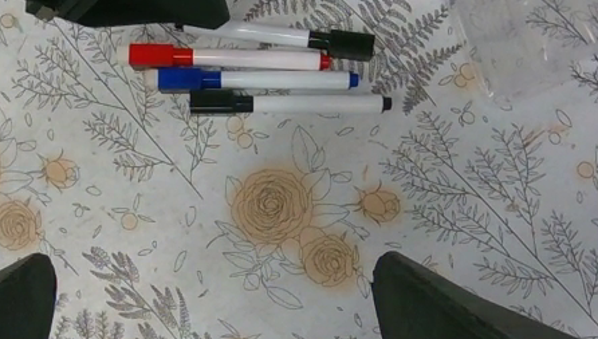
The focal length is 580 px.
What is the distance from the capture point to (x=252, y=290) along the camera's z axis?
30.6cm

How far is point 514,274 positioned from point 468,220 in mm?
36

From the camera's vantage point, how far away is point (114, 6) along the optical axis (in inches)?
9.11

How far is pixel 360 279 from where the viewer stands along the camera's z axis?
12.21 inches

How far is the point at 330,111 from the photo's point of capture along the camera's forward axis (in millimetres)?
312

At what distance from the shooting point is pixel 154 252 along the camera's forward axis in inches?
11.96

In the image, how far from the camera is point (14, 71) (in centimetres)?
30.6

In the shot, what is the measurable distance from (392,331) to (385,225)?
178 mm

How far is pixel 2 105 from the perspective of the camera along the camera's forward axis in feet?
1.00

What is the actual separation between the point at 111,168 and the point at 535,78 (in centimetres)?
22.9

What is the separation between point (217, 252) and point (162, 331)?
2.04 inches

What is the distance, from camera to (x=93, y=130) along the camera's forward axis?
1.005 ft

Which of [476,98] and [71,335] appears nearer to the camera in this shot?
[71,335]

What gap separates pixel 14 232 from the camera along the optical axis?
0.30 meters

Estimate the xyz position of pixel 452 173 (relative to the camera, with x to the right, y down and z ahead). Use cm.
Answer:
(7.9, 0.2, 31.7)

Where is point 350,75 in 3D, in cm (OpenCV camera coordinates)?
(2.5, -4.8, 31.0)

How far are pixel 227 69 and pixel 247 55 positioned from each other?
13mm

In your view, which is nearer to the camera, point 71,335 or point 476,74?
point 71,335

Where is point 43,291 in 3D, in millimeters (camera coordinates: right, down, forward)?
(-61, 29, 131)

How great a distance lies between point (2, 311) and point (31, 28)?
247 millimetres

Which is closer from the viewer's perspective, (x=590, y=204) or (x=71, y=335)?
(x=71, y=335)
